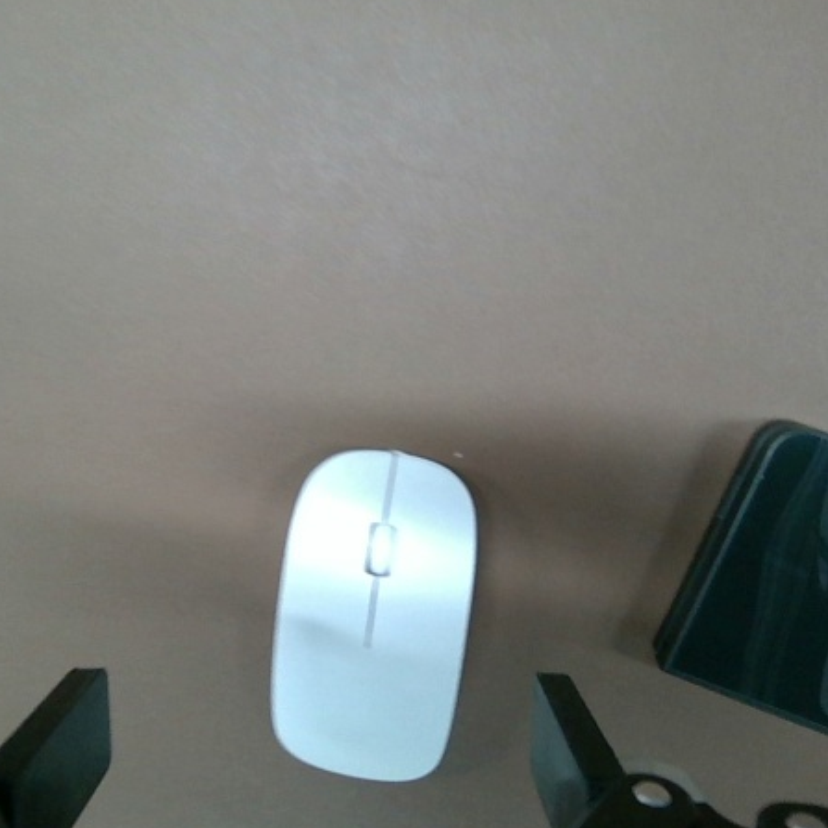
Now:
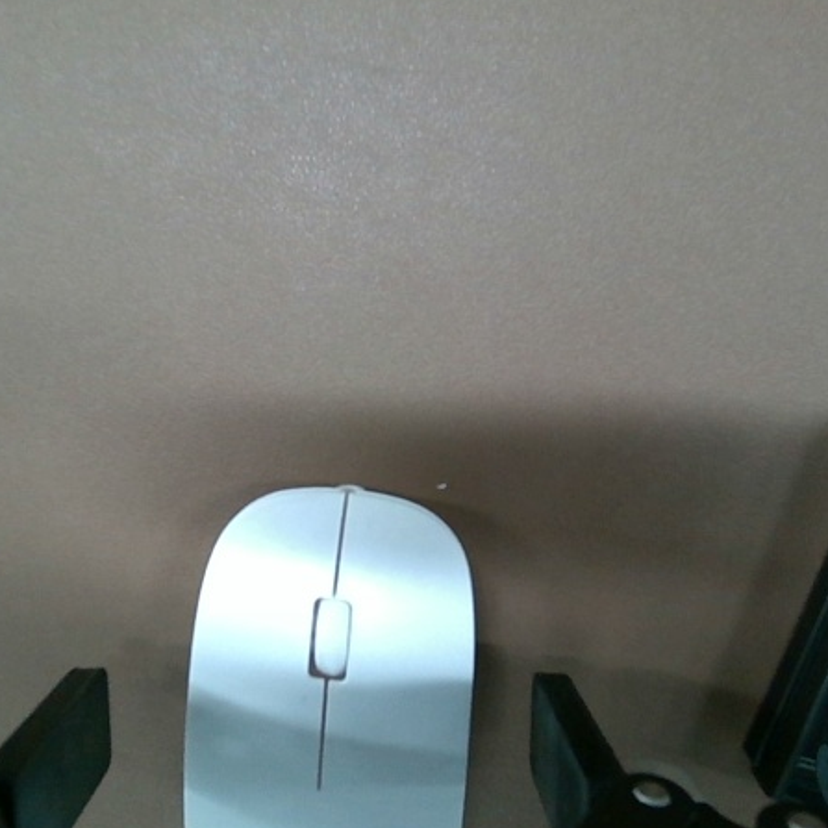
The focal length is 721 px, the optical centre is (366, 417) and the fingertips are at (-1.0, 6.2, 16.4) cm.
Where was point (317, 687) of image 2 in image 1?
[369, 584]
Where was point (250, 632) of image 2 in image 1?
[326, 551]
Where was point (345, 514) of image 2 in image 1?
[393, 469]
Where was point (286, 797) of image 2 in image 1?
[344, 666]
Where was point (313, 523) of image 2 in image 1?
[372, 475]
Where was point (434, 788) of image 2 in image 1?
[441, 671]
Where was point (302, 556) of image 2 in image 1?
[364, 497]
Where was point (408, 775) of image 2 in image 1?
[424, 662]
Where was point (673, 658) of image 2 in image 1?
[607, 584]
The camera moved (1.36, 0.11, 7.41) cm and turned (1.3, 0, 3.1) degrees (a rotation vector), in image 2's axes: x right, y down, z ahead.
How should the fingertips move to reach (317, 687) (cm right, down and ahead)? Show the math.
Match in image 1: (369, 584)
Lens distortion: small
Corrected for the turn = (369, 584) rotated by (-1.3, 0, -3.1) degrees = (379, 601)
Parallax in y = 601 - 687 = -86 px
Pixels from centre = 601 - 417 = 184 px
Depth = (focal length * move down - pixels from centre * move ahead) / parallax = (721 * 0.11 - 184 * 7.41) / (-86) = (79.31 - 1363.44) / (-86) = -1284.13 / (-86) = 14.9 cm
Right of the camera = (x - centre x) * depth / focal length = (317 - 366) * 14.9 / 721 = -1.0 cm
Down from the camera = (y - centre y) * depth / focal length = (687 - 417) * 14.9 / 721 = 5.6 cm
From the fingertips = (right, down, depth) - fingertips = (-1.0, 5.6, 14.9) - (-1.0, 6.2, 16.4) = (0.0, -0.6, -1.5) cm
Is that point where the fingertips would close? yes
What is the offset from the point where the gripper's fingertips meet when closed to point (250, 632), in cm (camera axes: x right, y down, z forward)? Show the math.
Match in image 1: (326, 551)
Lens distortion: small
Corrected for the turn = (326, 551) rotated by (-1.3, 0, -3.1) degrees = (334, 570)
Parallax in x = 334 - 250 = 84 px
Pixels from centre = 334 - 366 = -32 px
Depth = (focal length * move right - pixels from centre * move ahead) / parallax = (721 * 1.36 - (-32) * 7.41) / 84 = (980.56 - (-237.12)) / 84 = 1217.68 / 84 = 14.5 cm
Right of the camera = (x - centre x) * depth / focal length = (250 - 366) * 14.5 / 721 = -2.3 cm
Down from the camera = (y - centre y) * depth / focal length = (632 - 417) * 14.5 / 721 = 4.3 cm
From the fingertips = (right, down, depth) - fingertips = (-2.3, 4.3, 14.5) - (-1.0, 6.2, 16.4) = (-1.3, -1.9, -1.9) cm
Is that point where the fingertips would close? no
